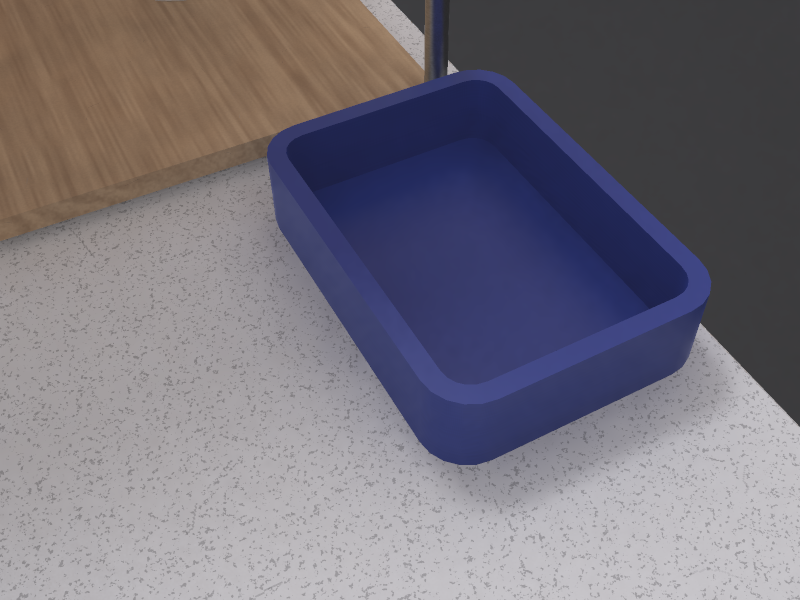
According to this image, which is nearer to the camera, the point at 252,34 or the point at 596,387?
the point at 596,387

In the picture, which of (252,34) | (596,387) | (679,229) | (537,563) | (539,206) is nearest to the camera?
(537,563)

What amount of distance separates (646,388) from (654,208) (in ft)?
3.498

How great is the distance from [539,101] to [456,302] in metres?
1.220

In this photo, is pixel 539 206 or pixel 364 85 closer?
pixel 539 206

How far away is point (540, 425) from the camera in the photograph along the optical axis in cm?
30.0

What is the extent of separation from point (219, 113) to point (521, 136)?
12.4cm

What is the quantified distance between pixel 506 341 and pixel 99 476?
137mm

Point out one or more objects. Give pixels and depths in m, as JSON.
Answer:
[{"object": "tray", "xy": [483, 262], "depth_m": 0.353}]

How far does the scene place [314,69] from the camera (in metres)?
0.419

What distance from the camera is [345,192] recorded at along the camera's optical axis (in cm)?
37.9

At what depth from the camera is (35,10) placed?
45.3cm

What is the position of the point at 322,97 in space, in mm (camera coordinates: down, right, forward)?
(-84, -32, 405)

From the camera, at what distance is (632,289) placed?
0.342 metres

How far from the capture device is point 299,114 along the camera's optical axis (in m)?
0.397

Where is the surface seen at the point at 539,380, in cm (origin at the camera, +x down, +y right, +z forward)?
(2.3, 4.0, 28.1)

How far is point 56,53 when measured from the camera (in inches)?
16.88

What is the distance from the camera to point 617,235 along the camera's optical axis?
338 mm
